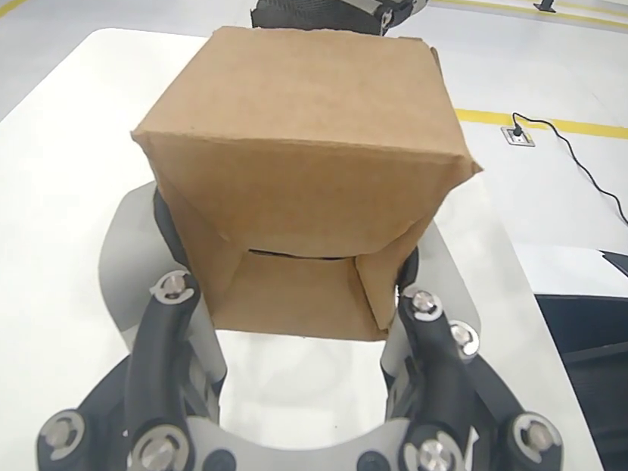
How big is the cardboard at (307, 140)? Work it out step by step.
Physical span: about 10.4 cm
Endpoints: (293, 334), (316, 31)
Span in the image = sqrt((316 - 293)^2 + (334 - 31)^2) = 304 px
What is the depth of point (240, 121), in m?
0.08
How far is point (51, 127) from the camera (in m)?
0.43
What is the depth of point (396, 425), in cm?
6.5
